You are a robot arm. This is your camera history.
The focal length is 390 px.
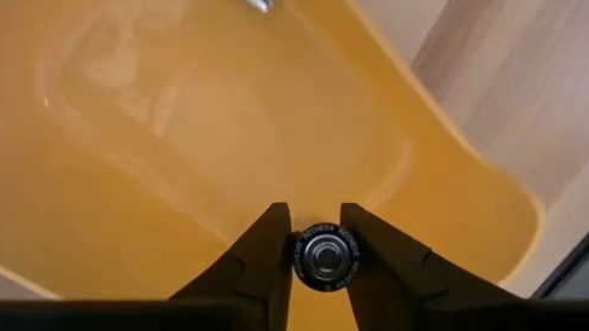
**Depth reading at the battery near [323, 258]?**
About 0.084 m

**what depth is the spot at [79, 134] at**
About 0.185 m

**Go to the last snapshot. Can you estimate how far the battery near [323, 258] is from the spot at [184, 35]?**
About 0.132 m

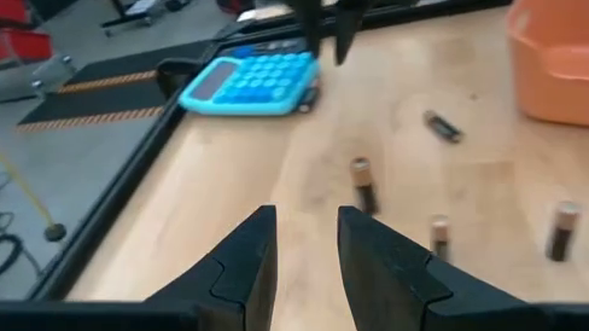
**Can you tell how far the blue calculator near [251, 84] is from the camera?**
About 0.455 m

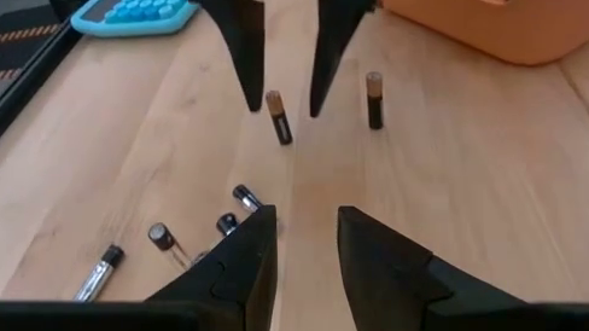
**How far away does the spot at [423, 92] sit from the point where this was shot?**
About 0.293 m

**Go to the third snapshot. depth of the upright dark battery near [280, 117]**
About 0.268 m

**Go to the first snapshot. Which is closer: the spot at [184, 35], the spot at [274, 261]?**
The spot at [274, 261]

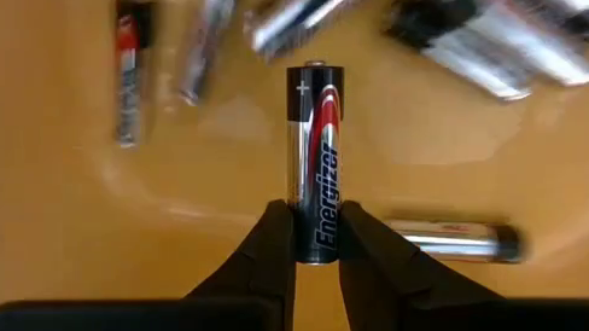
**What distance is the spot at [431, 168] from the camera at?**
About 0.138 m

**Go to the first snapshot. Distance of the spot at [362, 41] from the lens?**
About 0.186 m

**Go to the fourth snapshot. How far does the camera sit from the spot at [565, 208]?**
About 0.146 m

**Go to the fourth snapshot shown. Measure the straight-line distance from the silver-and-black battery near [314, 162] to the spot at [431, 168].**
About 0.061 m

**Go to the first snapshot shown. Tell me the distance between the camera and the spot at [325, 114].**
About 0.204 m

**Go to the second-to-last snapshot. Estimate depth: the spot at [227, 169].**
About 0.280 m

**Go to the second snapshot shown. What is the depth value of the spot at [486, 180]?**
About 0.296 m

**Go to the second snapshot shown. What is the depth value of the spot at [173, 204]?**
About 0.371 m

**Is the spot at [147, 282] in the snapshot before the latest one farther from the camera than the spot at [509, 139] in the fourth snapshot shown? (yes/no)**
Yes

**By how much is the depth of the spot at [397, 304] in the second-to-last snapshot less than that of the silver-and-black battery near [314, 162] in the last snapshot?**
0.025 m

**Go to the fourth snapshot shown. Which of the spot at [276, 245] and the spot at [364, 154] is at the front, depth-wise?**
The spot at [276, 245]

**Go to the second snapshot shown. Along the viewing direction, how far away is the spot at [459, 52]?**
About 0.435 m

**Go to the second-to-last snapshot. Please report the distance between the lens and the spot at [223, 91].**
About 0.344 m

